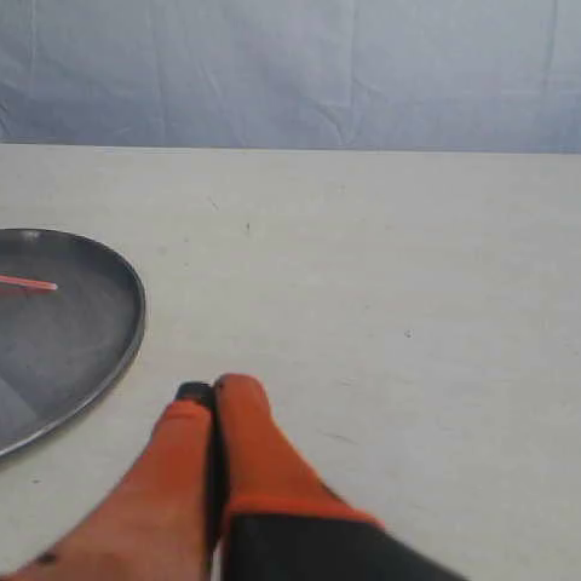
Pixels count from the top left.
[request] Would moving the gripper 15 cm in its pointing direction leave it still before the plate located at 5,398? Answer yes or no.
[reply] Yes.
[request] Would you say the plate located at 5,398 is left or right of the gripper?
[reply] left
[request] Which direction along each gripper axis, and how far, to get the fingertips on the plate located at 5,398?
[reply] 12.0 cm to the left; 12.5 cm down; 20.7 cm forward.
